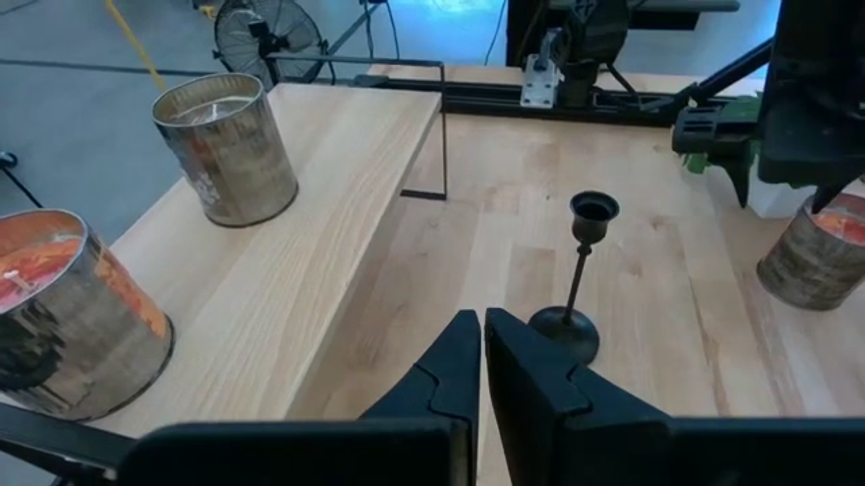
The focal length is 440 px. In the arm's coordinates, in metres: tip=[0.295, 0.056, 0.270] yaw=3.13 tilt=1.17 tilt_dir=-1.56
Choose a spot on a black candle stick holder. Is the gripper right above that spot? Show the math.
Black candle stick holder: pixel (557, 321)
Spot straight below the gripper: below the image
Offset right in the image ~ 0.093 m
Offset up in the image ~ 0.189 m
Image right, in the arm's axes = (cos(yaw), sin(yaw)) = (cos(3.13), sin(3.13)) = (-1.000, 0.012)
Image up, in the arm's axes = (-sin(yaw), cos(yaw)) = (-0.012, -1.000)
Move = offset right * image right + offset up * image up = 0.093 * (-1.000, 0.012) + 0.189 * (-0.012, -1.000) = (-0.095, -0.188) m
New position = tip + move = (0.295, 0.056) + (-0.095, -0.188) = (0.200, -0.132) m
Length of the move = sqrt((-0.095)**2 + (-0.188)**2) = 0.211 m
Lined up (within 0.02 m)? 0.211 >= 0.02, so no
